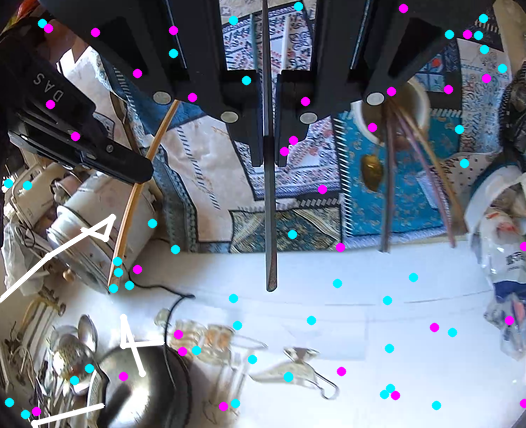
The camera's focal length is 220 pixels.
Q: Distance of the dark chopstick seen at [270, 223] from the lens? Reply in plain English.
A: The depth of the dark chopstick seen at [270, 223] is 11.1 centimeters.
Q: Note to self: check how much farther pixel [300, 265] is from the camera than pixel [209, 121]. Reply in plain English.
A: From the camera, pixel [300, 265] is more distant than pixel [209, 121] by 5.3 centimeters.
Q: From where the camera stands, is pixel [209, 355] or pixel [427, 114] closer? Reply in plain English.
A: Looking at pixel [209, 355] and pixel [427, 114], the camera sits closer to pixel [427, 114].
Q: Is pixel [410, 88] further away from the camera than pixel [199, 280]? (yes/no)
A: no
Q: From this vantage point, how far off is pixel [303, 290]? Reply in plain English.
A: The distance from the camera to pixel [303, 290] is 35.7 centimeters.
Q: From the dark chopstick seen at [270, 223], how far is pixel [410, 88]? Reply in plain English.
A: The distance separating the dark chopstick seen at [270, 223] and pixel [410, 88] is roughly 21.8 centimeters.
